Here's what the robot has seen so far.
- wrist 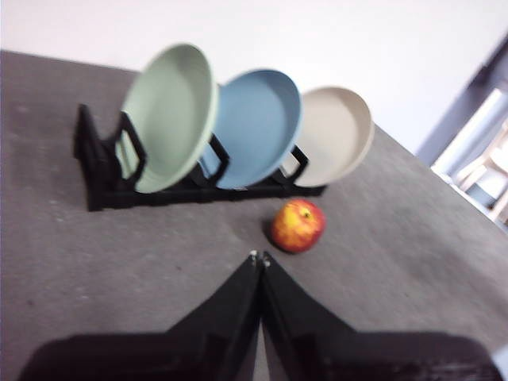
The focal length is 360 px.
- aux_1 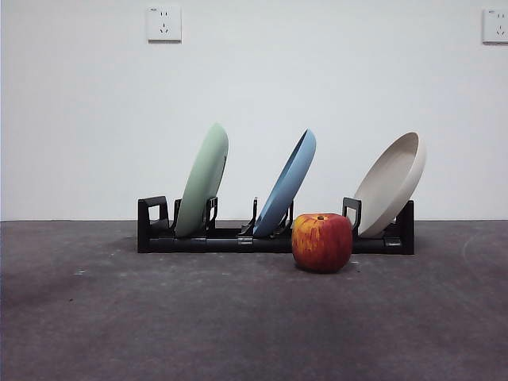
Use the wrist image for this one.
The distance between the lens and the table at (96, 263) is 15.2 inches.
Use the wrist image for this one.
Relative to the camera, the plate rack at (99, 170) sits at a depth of 16.0 inches.
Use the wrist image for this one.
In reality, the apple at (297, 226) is 2.5 inches wide.
